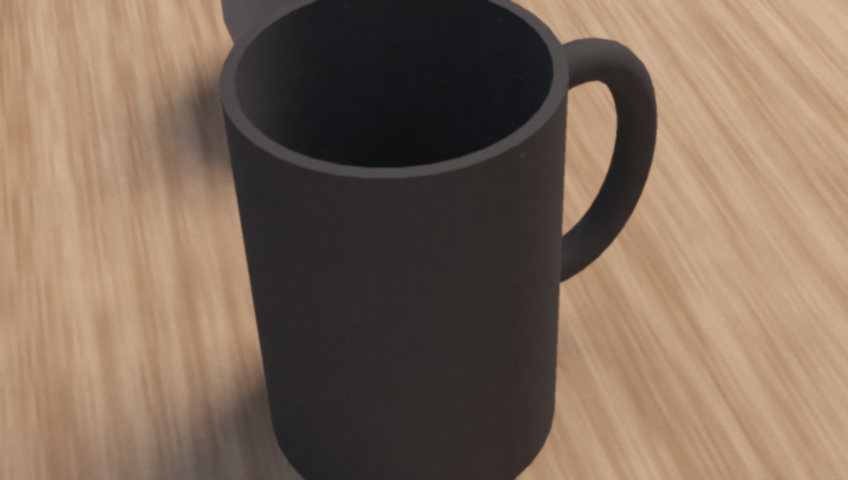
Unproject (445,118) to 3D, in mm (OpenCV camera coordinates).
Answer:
(5, -29, 330)

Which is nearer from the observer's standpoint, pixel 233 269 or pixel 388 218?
pixel 388 218

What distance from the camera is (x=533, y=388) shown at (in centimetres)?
31.6

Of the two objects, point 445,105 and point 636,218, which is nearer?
point 445,105

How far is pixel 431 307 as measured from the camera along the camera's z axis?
28.0 centimetres

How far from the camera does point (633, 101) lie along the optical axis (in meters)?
0.326

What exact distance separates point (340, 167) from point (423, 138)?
3.05 inches

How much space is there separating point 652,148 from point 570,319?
5.5cm

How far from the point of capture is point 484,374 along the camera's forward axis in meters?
0.299

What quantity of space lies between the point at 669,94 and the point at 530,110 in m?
0.147

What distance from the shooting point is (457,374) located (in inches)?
11.61

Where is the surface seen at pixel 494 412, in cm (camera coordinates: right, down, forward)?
(1.6, 3.8, 30.8)

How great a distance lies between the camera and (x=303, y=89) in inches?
12.45

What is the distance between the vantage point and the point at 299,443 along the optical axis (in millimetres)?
323

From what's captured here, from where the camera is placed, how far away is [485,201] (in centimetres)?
26.7

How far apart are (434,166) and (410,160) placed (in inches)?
3.19

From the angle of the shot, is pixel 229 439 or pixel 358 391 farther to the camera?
pixel 229 439
